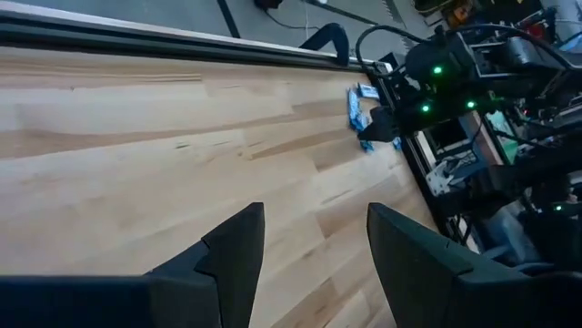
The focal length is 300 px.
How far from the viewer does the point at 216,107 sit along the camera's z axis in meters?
0.36

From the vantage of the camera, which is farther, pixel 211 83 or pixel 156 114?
pixel 211 83

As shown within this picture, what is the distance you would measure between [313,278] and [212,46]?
323 mm

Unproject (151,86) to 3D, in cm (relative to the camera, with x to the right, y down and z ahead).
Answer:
(-15.1, -8.6, 31.3)

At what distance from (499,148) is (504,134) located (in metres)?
0.11

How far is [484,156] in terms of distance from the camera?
147.7cm

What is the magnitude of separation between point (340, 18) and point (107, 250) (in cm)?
326.7

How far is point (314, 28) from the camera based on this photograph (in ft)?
8.34

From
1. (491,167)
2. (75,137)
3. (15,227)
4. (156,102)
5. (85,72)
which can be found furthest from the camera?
(491,167)

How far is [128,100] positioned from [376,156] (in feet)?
1.50

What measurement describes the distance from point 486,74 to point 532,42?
9.1cm

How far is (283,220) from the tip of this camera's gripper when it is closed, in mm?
267

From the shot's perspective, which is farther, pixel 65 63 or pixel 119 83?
pixel 119 83

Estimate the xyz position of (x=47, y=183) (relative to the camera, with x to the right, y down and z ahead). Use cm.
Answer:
(-18.9, 1.3, 22.5)

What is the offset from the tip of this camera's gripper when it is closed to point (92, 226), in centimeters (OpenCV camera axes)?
(-17.1, 2.9, 12.5)

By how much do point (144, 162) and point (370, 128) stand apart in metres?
0.39

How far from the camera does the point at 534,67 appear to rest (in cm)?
36.9

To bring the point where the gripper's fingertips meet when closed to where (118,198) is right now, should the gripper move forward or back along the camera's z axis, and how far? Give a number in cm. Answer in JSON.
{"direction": "forward", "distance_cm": 14.6}

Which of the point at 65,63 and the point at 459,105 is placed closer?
the point at 65,63

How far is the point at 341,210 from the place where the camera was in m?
0.46

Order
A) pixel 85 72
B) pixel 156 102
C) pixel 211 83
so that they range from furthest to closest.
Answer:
pixel 211 83
pixel 156 102
pixel 85 72

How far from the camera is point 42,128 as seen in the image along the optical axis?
235 mm

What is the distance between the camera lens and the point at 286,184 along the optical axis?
15.71 inches

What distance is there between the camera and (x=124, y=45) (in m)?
0.30

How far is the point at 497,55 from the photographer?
403mm

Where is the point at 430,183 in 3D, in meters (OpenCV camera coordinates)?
(0.322, 0.039, 0.687)

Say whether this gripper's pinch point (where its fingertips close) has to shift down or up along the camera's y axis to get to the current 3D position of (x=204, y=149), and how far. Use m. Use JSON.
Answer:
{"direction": "up", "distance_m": 0.038}
